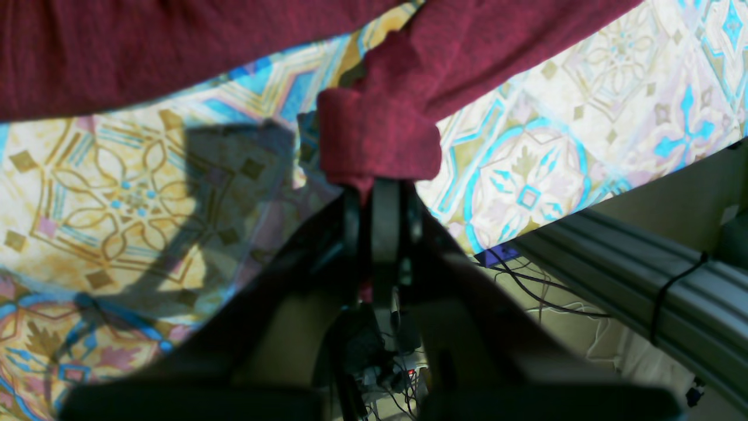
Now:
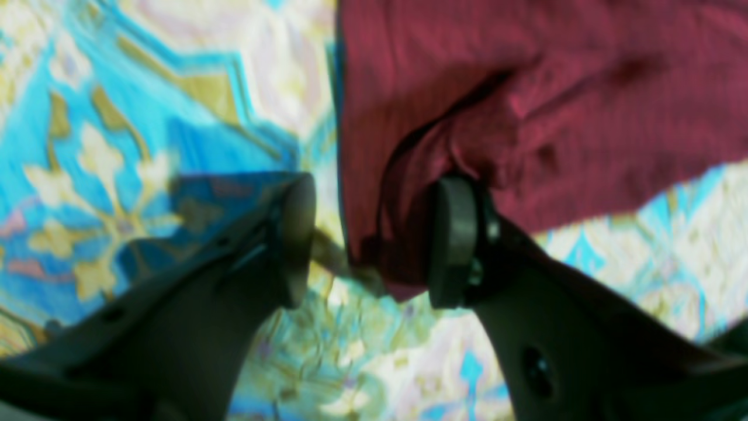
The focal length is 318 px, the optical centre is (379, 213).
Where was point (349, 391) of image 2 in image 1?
[175, 273]
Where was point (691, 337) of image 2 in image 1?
[574, 189]
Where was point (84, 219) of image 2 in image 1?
out of view
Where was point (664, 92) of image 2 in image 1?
out of view
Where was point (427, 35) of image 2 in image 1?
out of view
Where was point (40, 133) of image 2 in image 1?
out of view
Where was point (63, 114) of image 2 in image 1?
out of view
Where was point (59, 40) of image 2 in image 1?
out of view
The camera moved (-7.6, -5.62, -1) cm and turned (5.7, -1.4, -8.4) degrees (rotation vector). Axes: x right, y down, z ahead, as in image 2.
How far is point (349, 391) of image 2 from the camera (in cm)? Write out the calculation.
Same point in image 1: (175, 273)
Lens distortion: small
With the camera's turn undone = (175, 273) rotated by (-5.7, 1.4, 8.4) degrees = (173, 275)
Shift in x = 173 − 349 = -176 px
Pixels from centre = 173 − 379 = -206 px
Depth = (focal length × move right − pixels from centre × move ahead) ÷ shift = (318 × (-7.6) − (-206) × (-1)) ÷ (-176) = (-2416.8 − 206) ÷ (-176) = -2622.8 ÷ (-176) = 14.9 cm
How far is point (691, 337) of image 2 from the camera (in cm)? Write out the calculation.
Same point in image 1: (574, 189)
Lens distortion: small
With the camera's turn undone = (574, 189) rotated by (-5.7, 1.4, 8.4) degrees = (584, 250)
Shift in x = 584 − 691 = -107 px
Pixels from centre = 584 − 379 = 205 px
Depth = (focal length × move right − pixels from centre × move ahead) ÷ shift = (318 × (-7.6) − 205 × (-1)) ÷ (-107) = (-2416.8 − (-205)) ÷ (-107) = -2211.8 ÷ (-107) = 20.7 cm
